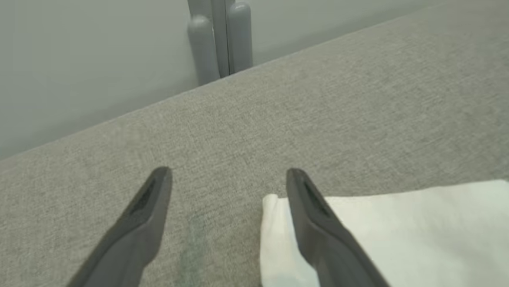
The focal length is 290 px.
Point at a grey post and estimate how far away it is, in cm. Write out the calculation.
Position in the image: (218, 17)
Edges: (189, 21), (250, 14)
Span in pixels = √((250 - 189)² + (21 - 14)²) = 61 px
Physical span ≈ 10.2 cm
Distance = focal length × physical span / span in pixels = 290 × 10.2 / 61 = 48.5 cm
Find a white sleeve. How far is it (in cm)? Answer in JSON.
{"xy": [432, 264], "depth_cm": 11.5}
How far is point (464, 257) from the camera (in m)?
0.114
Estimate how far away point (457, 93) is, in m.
0.164
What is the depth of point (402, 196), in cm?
13.1
